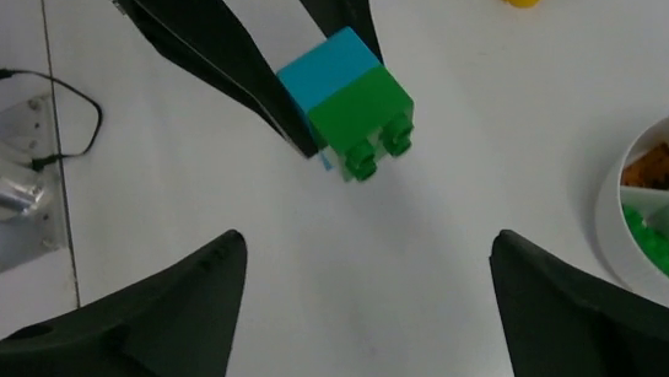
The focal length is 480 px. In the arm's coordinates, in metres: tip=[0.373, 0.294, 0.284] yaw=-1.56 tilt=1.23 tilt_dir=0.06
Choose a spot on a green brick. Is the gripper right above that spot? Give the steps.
Green brick: at (363, 122)
Going straight down, the gripper lands at: (419, 323)
Gap right in the picture ≈ -0.001 m
Gap up in the picture ≈ 0.041 m
Picture right, in the arm's axes = (cos(yaw), sin(yaw)) = (cos(-1.56), sin(-1.56)) = (0.011, -1.000)
Picture up, in the arm's axes = (-sin(yaw), cos(yaw)) = (1.000, 0.011)
Move = gap right · picture right + gap up · picture up = -0.001 · (0.011, -1.000) + 0.041 · (1.000, 0.011) = (0.041, 0.001) m
Target = tip + move = (0.373, 0.294) + (0.041, 0.001) = (0.414, 0.295) m
Length of the move = √(0.041² + 0.001²) = 0.041 m
Lined up (within 0.02 m)? 0.041 ≥ 0.02, so no
